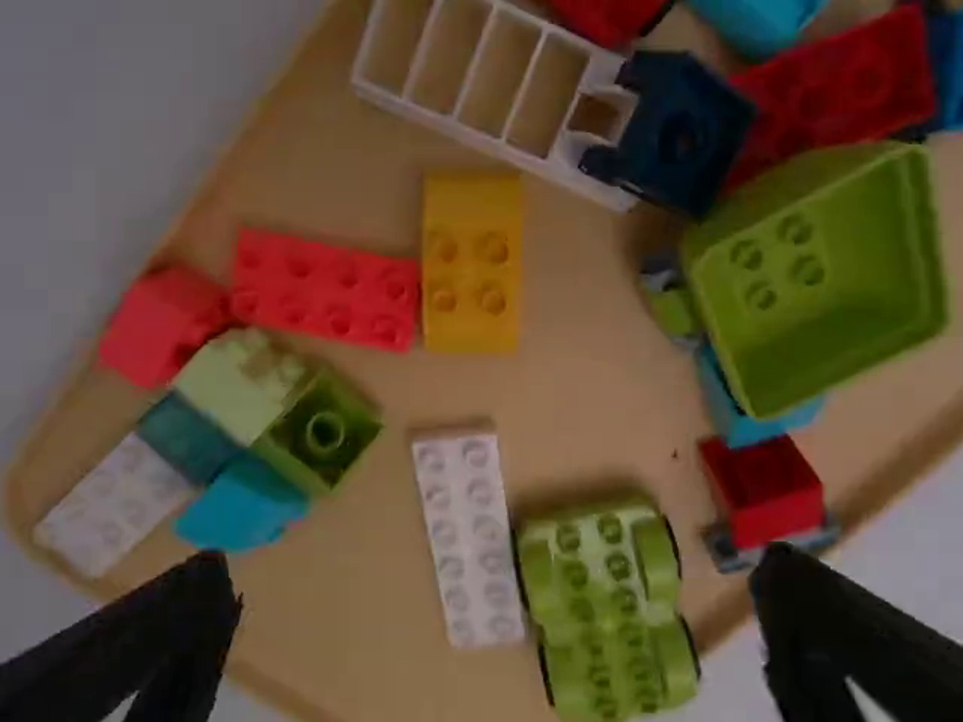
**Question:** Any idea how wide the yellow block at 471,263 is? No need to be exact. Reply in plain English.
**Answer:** Close to 33 mm.

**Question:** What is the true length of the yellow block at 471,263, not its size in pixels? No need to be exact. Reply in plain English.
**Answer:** About 60 mm, I think.

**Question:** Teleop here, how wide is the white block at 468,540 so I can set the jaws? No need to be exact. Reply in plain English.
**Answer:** It measures about 32 mm.

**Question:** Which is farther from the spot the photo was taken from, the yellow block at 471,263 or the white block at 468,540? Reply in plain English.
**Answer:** The white block is further.

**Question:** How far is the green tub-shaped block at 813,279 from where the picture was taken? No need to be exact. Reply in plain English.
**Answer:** Somewhere near 176 mm.

